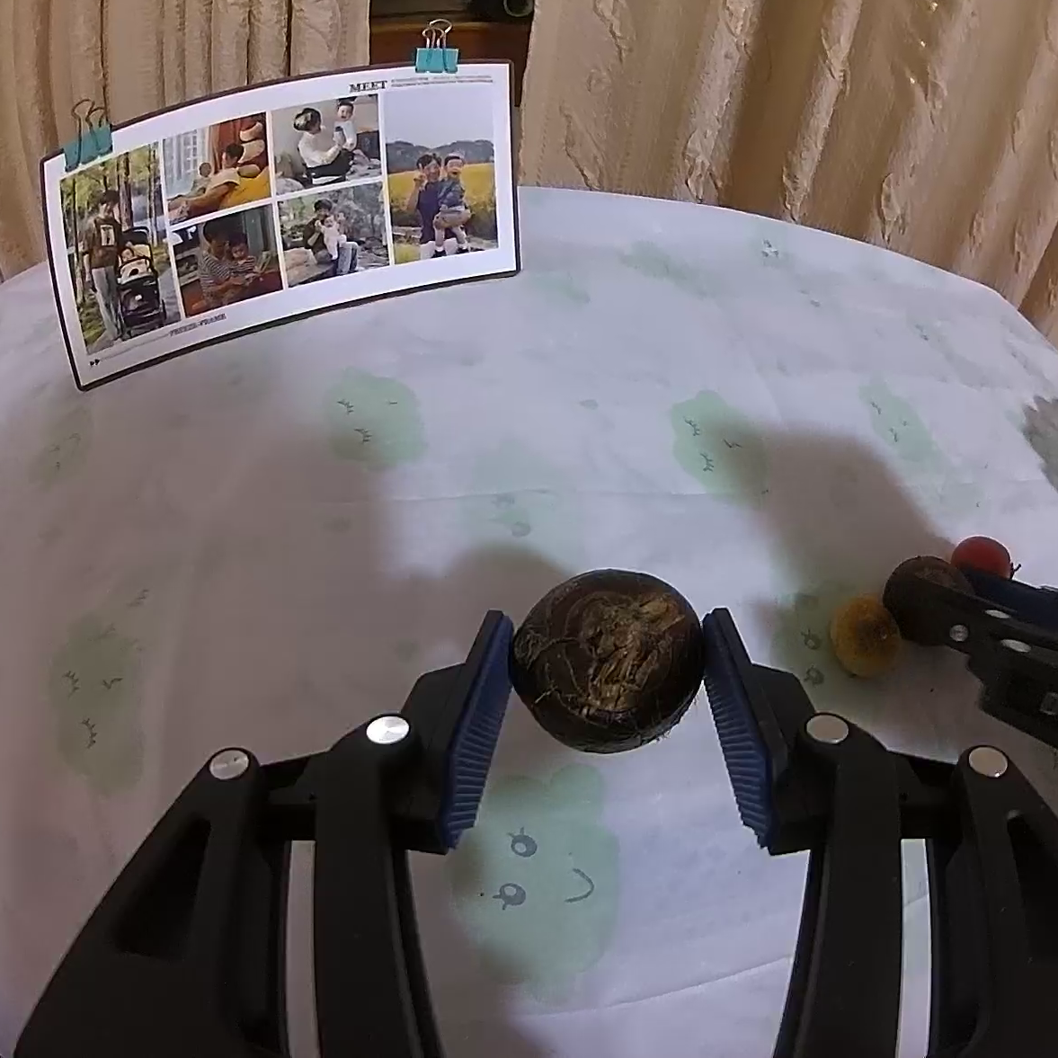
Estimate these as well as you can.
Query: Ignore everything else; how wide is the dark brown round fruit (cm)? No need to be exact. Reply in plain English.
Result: 4 centimetres wide.
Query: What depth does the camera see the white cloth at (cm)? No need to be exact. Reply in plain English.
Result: Close to 25 centimetres.
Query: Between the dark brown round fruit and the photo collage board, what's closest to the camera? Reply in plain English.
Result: The dark brown round fruit is nearer the lens.
